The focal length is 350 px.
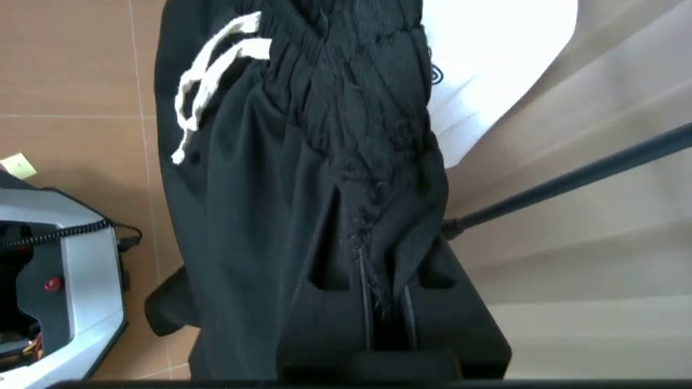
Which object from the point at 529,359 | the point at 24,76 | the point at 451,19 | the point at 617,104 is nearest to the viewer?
the point at 451,19

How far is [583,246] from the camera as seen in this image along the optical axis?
2.485 ft

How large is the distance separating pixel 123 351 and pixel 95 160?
0.582m

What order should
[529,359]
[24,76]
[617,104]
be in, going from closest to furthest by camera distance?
[617,104]
[529,359]
[24,76]

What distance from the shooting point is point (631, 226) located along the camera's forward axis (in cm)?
65.0

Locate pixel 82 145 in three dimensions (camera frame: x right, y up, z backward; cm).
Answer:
(-82.2, 14.7, -108.5)

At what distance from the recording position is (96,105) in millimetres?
1142

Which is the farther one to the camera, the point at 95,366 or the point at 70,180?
the point at 70,180

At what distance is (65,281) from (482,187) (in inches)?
40.97

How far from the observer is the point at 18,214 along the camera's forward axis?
2.473 feet

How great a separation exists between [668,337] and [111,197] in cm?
139.2

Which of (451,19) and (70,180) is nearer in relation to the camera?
(451,19)

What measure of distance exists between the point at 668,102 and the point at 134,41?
153.6 centimetres

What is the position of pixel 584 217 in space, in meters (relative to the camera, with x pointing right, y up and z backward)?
(0.492, -0.052, -0.717)

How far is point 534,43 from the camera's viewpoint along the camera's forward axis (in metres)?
0.503

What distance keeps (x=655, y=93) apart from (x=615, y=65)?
81 mm

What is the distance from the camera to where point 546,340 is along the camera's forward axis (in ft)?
2.746

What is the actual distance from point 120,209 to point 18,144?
33.0 cm

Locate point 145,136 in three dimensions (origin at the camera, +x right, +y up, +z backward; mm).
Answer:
(-676, 189, -1178)

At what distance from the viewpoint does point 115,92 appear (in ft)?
3.876

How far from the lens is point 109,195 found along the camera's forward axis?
3.513 feet

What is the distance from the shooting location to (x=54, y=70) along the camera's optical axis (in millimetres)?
1115
